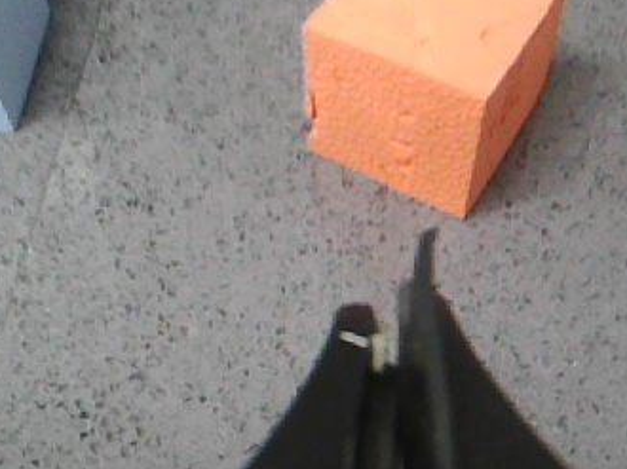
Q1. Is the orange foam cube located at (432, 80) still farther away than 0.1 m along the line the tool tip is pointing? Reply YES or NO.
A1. YES

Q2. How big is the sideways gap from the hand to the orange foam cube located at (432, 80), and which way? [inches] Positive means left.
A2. -0.4

